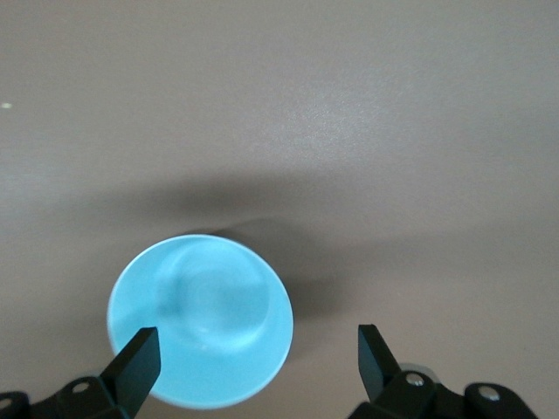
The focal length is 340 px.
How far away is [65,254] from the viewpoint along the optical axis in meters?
0.261

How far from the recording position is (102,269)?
262 millimetres

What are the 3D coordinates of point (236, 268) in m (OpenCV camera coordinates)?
(-0.035, 0.044, 0.261)

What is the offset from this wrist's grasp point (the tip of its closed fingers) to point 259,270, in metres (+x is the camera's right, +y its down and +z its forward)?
(-0.006, -0.015, 0.092)

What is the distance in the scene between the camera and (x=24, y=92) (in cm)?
24.1

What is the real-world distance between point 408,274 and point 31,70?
0.315 meters

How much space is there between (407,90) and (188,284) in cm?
21.8

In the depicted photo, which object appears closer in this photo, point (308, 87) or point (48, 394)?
point (308, 87)

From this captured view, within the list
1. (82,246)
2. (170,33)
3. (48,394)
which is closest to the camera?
(170,33)

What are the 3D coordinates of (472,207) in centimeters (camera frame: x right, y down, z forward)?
(14.3, -0.3, 25.2)

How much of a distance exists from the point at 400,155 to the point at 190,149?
15.3cm

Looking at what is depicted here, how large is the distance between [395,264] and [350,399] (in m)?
0.121

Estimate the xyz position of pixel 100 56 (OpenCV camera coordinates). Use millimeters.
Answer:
(-128, -109, 237)

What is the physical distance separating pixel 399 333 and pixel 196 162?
207 millimetres

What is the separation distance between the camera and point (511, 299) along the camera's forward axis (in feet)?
0.863

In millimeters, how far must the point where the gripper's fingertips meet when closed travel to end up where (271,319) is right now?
100

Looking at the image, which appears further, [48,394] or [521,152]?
[48,394]

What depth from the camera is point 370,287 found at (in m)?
0.263

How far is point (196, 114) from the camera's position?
0.243 meters

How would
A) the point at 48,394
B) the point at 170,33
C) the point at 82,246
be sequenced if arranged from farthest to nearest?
the point at 48,394 → the point at 82,246 → the point at 170,33

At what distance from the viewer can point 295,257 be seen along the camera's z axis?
0.853 feet

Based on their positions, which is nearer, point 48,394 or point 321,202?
point 321,202

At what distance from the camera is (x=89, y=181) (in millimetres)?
251

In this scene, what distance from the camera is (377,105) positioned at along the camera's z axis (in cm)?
24.1

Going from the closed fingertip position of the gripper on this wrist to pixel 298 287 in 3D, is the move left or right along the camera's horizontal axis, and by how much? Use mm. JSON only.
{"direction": "right", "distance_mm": 24}

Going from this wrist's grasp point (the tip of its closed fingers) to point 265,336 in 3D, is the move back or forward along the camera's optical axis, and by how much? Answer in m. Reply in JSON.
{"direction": "forward", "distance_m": 0.096}
